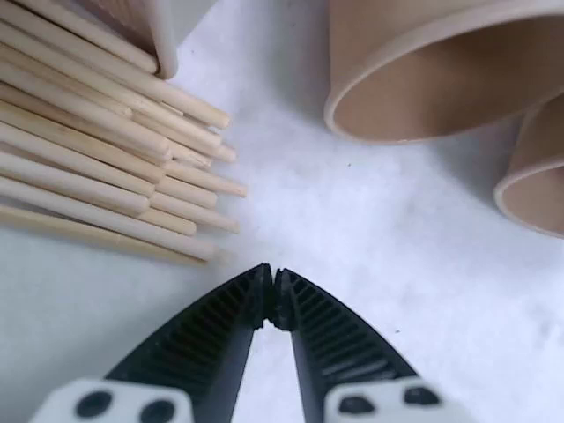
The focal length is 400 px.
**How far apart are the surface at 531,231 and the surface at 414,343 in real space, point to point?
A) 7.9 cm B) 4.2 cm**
A)

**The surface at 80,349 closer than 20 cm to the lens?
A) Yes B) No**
A)

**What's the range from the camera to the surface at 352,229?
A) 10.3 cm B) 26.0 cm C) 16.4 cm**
C)

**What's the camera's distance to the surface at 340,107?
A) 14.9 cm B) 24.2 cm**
A)

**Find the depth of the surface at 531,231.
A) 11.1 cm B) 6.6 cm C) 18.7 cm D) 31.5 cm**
C)

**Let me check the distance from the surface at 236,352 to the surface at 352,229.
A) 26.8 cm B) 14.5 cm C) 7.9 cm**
C)

